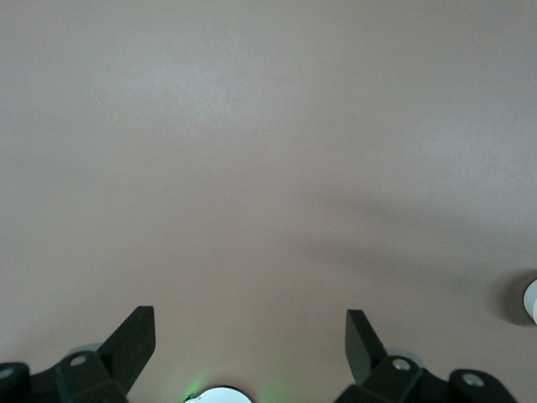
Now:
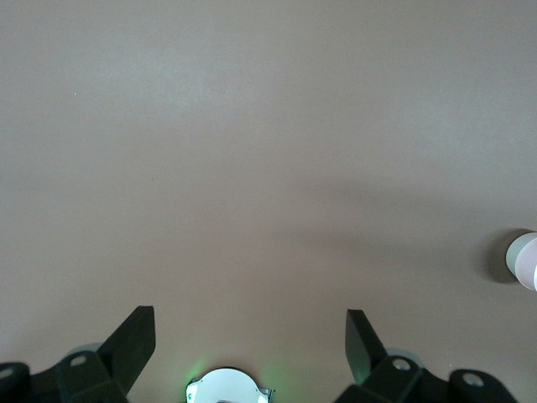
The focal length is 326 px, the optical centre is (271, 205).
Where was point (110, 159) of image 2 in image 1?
[127, 169]
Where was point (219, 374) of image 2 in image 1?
[217, 392]
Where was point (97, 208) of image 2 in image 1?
[110, 216]
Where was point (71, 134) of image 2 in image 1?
[91, 142]
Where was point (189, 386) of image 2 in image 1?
[186, 401]
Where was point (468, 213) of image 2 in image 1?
[485, 249]
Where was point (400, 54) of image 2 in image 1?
[424, 84]
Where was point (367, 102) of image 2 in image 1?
[387, 130]
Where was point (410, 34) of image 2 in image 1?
[435, 65]
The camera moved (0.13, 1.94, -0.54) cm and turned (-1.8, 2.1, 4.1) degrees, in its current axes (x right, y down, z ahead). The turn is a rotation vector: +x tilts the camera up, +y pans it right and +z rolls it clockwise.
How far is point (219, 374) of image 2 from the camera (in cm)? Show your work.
In image 1: (217, 392)
Lens distortion: small
Corrected for the turn = (217, 392) rotated by (1.8, -2.1, -4.1) degrees = (219, 383)
Parallax in y = 383 - 374 = 9 px, too small to triangulate
Depth ≈ 72.1 cm
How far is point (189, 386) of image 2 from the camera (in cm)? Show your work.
In image 1: (186, 401)
Lens distortion: small
Corrected for the turn = (186, 401) rotated by (1.8, -2.1, -4.1) degrees = (189, 395)
Parallax in y = 395 - 386 = 9 px, too small to triangulate
Depth ≈ 73.7 cm
